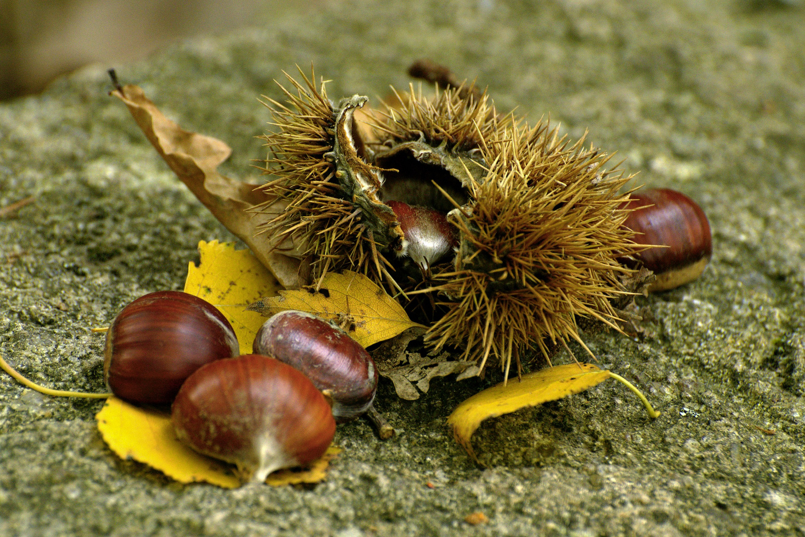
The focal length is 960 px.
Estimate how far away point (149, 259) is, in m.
0.242
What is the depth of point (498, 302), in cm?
19.0
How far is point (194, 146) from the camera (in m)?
0.232
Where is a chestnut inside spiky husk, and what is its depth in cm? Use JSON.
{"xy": [478, 189], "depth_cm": 19.0}
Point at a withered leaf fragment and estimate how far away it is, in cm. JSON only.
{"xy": [213, 183], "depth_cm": 22.1}
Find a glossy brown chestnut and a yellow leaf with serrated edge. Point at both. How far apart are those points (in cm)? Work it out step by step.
Glossy brown chestnut: pixel (253, 415), depth ≈ 16.8 cm
Yellow leaf with serrated edge: pixel (179, 457), depth ≈ 17.5 cm
Offset in the image plane ≈ 1.7 cm
Depth offset = 17.5 − 16.8 = 0.7 cm
Straight-line distance = √(offset in the image plane² + depth offset²) = √(1.7² + 0.7²) = 1.8 cm
